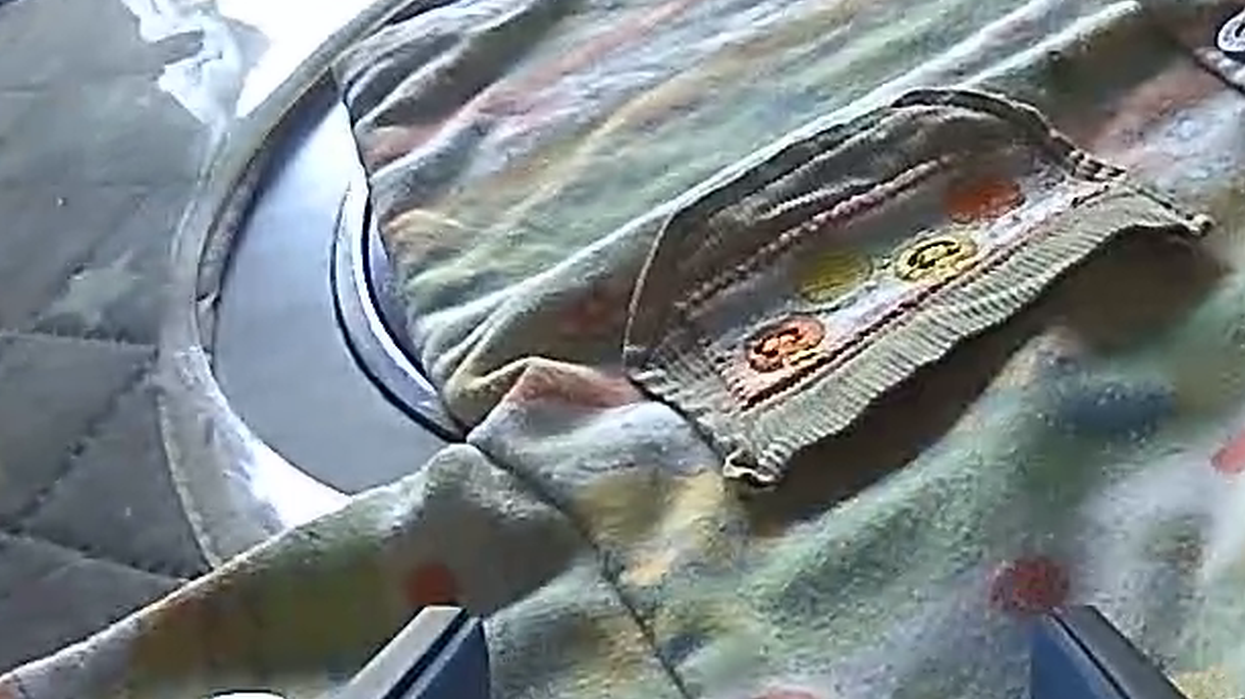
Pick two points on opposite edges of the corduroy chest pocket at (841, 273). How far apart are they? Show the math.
True span ≈ 8.4 cm
Opposite edges: (644, 390), (1069, 140)
Apparent span = √((1069 - 644)² + (390 - 140)²) = 493 px
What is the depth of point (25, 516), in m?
0.26
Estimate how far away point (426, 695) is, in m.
0.12
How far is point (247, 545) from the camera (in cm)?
23.9
